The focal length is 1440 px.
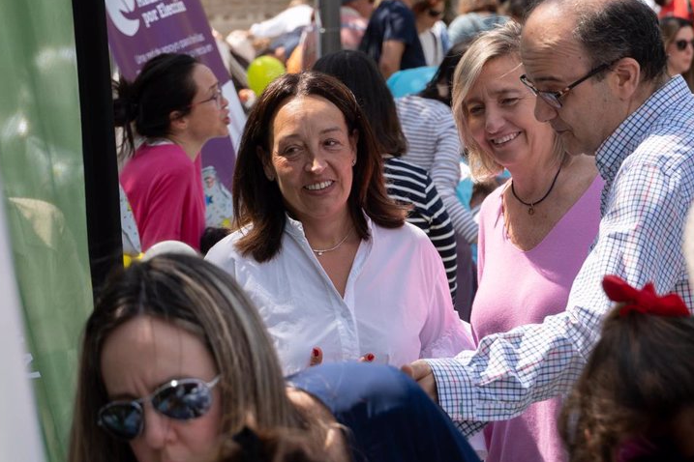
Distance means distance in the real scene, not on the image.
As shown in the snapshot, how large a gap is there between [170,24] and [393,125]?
2.11 metres

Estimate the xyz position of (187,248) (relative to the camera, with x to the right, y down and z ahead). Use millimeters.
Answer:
(-308, 35, 2779)

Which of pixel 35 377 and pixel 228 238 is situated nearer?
pixel 35 377

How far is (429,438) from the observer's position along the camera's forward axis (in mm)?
2250

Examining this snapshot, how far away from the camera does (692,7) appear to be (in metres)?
14.2

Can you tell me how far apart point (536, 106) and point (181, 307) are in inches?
53.0

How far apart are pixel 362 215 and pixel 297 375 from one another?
137 centimetres

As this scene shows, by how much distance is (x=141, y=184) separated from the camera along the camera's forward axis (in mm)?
5311

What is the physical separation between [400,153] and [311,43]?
22.2ft

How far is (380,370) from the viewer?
2.29 m

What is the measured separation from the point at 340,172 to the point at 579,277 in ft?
2.94

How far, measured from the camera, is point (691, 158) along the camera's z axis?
115 inches

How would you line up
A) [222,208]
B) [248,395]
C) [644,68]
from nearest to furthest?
[248,395] < [644,68] < [222,208]

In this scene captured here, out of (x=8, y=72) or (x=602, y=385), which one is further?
(x=8, y=72)

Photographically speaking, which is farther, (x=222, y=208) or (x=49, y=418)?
(x=222, y=208)

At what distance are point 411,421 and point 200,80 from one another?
3517mm

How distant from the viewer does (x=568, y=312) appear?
2828 mm

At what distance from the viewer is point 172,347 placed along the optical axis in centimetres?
208

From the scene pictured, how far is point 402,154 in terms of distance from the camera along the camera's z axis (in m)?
4.80

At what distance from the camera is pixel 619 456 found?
2063mm

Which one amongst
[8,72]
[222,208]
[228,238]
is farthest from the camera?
[222,208]

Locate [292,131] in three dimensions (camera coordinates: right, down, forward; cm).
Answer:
(-14, -25, 366)

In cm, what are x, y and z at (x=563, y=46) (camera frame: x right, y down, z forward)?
(46, -39, 309)
